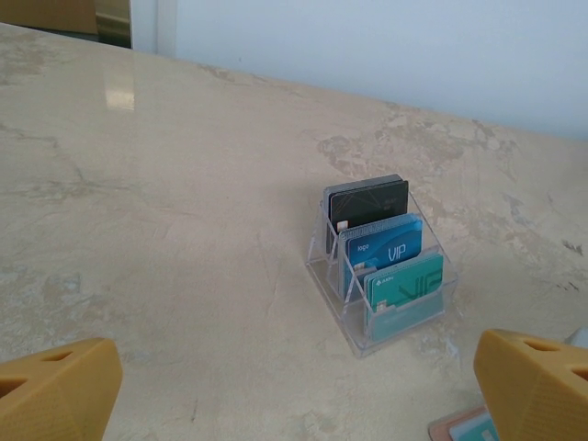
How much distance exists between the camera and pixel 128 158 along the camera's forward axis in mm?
358

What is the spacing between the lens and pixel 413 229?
1.054 feet

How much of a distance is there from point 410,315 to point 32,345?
28.0 centimetres

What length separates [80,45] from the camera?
1.495ft

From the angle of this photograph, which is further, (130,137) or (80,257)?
(130,137)

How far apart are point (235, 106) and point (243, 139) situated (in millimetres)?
65

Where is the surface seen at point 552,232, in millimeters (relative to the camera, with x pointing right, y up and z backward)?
(353, -20, -477)

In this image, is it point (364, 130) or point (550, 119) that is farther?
point (550, 119)

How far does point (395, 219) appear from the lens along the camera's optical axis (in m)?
0.32

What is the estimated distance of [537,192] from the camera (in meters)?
0.53

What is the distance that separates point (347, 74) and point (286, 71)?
105 millimetres

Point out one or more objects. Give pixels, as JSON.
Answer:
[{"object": "clear tiered plastic stand", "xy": [335, 270]}]

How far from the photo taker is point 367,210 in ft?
1.03

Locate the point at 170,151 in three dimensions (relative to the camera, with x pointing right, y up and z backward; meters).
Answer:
(-0.128, 0.071, -0.380)

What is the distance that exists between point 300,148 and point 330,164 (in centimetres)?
4.2

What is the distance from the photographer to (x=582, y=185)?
585 millimetres

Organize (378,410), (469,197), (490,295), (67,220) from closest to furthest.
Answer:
(378,410) → (67,220) → (490,295) → (469,197)

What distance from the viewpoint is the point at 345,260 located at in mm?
282
